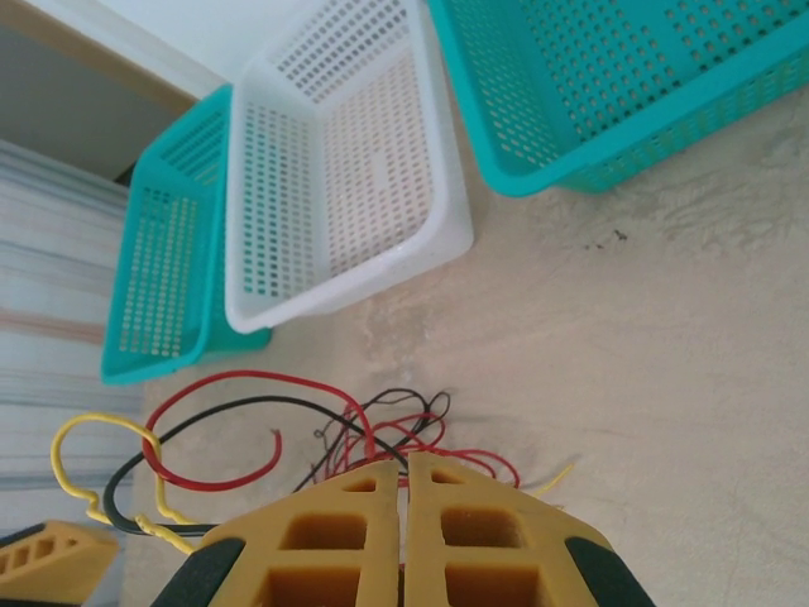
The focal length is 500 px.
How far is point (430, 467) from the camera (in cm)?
8.5
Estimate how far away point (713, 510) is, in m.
0.29
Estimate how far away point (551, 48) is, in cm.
43.1
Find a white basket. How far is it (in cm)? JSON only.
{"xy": [346, 195], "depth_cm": 56.4}
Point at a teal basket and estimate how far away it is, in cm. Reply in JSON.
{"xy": [579, 94], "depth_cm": 40.4}
